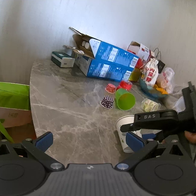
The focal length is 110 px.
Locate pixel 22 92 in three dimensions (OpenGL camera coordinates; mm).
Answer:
(-294, 28, -369)

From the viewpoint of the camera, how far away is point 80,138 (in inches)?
9.86

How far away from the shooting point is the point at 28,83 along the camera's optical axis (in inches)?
26.20

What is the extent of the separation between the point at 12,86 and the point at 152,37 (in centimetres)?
124.5

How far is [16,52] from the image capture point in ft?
1.680

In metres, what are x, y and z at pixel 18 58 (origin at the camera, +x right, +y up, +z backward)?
(-0.483, 0.261, -0.539)

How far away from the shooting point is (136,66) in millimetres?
749

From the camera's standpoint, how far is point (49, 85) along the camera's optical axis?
0.395 meters

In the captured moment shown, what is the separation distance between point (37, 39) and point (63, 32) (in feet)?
0.555

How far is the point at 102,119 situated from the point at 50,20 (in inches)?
24.99

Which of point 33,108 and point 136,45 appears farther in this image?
point 136,45

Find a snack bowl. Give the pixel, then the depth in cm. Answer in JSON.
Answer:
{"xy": [152, 90], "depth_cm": 64.8}

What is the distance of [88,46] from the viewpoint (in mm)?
575

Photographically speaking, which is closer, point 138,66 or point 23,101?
point 23,101

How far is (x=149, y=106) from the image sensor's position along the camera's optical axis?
453mm

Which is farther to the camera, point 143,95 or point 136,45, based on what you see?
point 136,45

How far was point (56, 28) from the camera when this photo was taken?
56.1 centimetres

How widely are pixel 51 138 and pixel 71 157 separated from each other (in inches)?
4.26
